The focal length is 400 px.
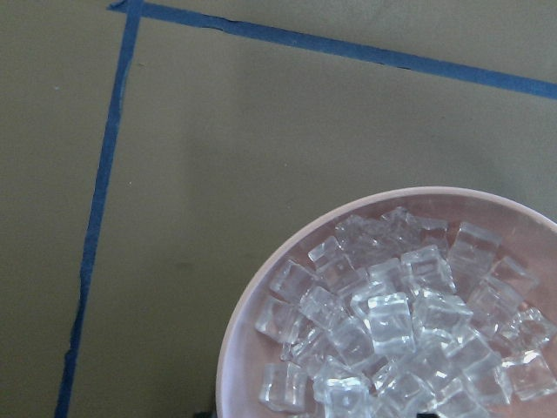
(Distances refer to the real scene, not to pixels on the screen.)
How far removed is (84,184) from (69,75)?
7.8 centimetres

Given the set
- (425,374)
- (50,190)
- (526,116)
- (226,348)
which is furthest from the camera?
(50,190)

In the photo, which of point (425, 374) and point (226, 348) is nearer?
point (226, 348)

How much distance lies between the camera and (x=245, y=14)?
10.94 inches

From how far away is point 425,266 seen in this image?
23.1 centimetres

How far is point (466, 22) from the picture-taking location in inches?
10.68

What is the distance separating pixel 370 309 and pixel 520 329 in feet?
0.292

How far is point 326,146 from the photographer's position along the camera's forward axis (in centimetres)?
28.2

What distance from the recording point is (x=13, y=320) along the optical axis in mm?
304

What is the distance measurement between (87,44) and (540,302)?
336 millimetres

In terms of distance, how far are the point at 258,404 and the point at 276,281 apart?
7.5 centimetres

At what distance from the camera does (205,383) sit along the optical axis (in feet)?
0.985

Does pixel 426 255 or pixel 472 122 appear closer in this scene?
pixel 426 255

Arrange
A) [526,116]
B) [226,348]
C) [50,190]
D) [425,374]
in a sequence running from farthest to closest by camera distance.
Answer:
[50,190], [526,116], [425,374], [226,348]

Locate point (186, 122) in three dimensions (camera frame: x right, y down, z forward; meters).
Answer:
(-0.066, -0.061, 0.286)

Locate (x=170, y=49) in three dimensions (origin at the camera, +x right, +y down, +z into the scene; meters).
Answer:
(-0.077, -0.111, 0.282)

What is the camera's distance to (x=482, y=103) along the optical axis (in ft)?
0.901

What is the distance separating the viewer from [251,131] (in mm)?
284

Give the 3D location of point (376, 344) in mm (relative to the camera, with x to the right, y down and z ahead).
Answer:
(54, 76, 224)

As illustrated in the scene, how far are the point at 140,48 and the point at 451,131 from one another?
0.224 m

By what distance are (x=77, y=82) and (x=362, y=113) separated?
0.667 ft

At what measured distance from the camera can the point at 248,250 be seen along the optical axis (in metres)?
0.291

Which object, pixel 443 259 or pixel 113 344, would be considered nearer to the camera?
pixel 443 259
